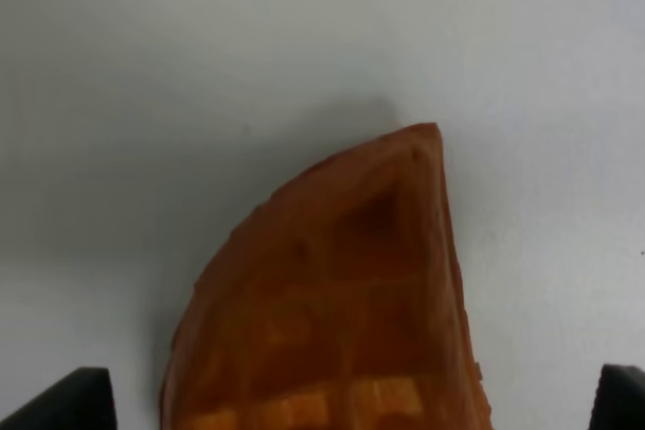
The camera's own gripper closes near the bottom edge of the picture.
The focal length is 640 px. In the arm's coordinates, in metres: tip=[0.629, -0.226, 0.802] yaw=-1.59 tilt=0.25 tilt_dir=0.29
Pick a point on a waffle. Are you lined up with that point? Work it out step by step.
Waffle: at (321, 362)
Going straight down, the gripper lands at: (357, 371)
Offset right in the image ~ -0.008 m
Offset up in the image ~ 0.002 m
Image right, in the arm's axes = (cos(yaw), sin(yaw)) = (cos(-1.59), sin(-1.59)) = (-0.019, -1.000)
Image up, in the arm's axes = (-sin(yaw), cos(yaw)) = (1.000, -0.019)
Move = offset right * image right + offset up * image up = -0.008 * (-0.019, -1.000) + 0.002 * (1.000, -0.019) = (0.002, 0.008) m
New position = tip + move = (0.629, -0.226) + (0.002, 0.008) = (0.631, -0.218) m
Distance to move = sqrt(0.002**2 + 0.008**2) = 0.008 m
Lined up (within 0.02 m)? 0.008 < 0.02, so yes
